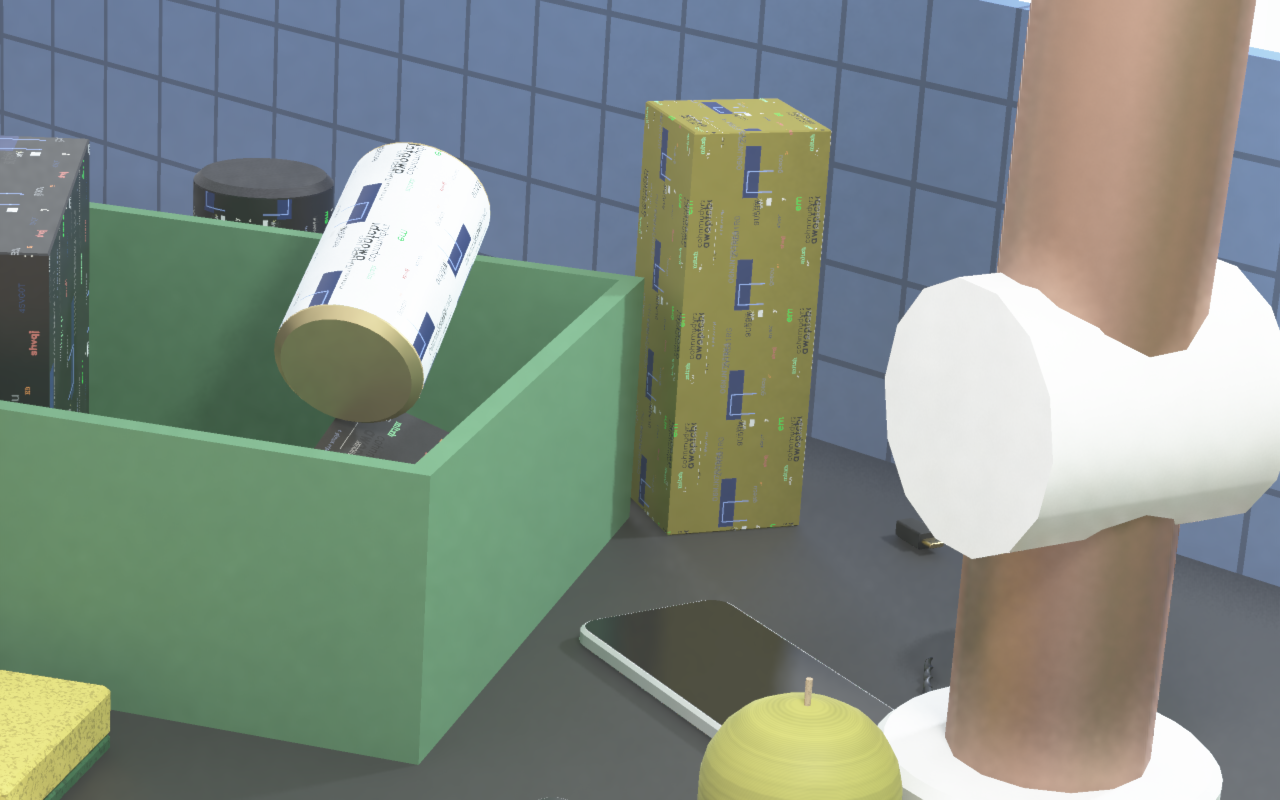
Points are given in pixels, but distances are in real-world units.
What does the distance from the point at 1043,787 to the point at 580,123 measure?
0.818 meters

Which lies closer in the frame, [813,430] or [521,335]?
[521,335]

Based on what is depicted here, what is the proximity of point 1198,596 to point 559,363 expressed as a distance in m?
0.330

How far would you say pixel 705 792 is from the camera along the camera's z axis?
1079mm

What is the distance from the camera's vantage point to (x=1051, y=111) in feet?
3.396

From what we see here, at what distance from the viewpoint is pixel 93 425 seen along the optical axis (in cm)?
116.9

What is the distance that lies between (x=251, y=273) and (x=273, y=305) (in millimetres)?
19

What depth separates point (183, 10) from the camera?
2.053 metres

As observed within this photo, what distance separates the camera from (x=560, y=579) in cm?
134.1

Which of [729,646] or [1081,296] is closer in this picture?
[1081,296]

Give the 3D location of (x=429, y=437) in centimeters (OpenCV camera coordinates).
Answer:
(-9.2, 1.6, 131.8)

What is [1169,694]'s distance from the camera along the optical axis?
4.213 ft

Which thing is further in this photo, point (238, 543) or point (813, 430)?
point (813, 430)

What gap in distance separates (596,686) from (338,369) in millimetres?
174

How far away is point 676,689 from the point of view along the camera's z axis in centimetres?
123.7

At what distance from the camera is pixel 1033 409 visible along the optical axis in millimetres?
1035

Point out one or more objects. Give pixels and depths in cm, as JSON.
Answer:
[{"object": "can", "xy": [383, 283], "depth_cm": 127.3}, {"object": "box", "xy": [727, 311], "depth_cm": 140.1}]

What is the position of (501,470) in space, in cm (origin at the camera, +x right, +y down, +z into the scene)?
(-5.6, 2.9, 122.7)
